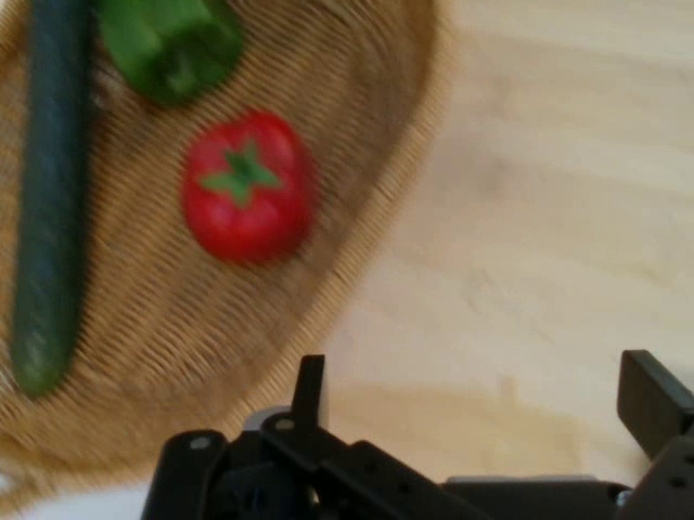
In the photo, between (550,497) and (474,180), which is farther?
(474,180)

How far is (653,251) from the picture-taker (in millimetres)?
338

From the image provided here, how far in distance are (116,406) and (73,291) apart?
6.9 centimetres

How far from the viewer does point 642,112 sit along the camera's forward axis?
13.91 inches

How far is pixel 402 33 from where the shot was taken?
1.153 ft

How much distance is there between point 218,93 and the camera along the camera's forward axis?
0.395 m

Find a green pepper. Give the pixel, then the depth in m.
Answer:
[168,43], 0.362 m

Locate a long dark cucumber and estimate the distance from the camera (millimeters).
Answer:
(50, 217), 367 millimeters

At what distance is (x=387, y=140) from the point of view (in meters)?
0.363

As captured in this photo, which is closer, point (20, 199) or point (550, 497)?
point (550, 497)

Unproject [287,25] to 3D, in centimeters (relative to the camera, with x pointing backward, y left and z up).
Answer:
(-38.8, 3.5, 13.8)

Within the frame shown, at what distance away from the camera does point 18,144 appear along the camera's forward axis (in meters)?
0.407

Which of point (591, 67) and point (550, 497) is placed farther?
point (591, 67)

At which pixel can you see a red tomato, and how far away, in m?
(248, 186), 0.334 m

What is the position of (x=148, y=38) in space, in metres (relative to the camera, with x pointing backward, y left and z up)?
(-0.359, 0.108, 0.120)

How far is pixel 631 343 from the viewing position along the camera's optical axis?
331mm

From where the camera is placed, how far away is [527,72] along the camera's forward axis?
37.2 centimetres

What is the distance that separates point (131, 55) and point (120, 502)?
24.6cm

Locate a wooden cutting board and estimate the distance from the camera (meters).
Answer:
(543, 217), 0.355 meters

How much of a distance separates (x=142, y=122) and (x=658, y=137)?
29.5 cm

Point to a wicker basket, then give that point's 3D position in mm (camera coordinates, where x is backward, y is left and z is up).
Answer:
[217,324], at (-369, 73, -37)

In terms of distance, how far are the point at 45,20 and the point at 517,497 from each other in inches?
14.57
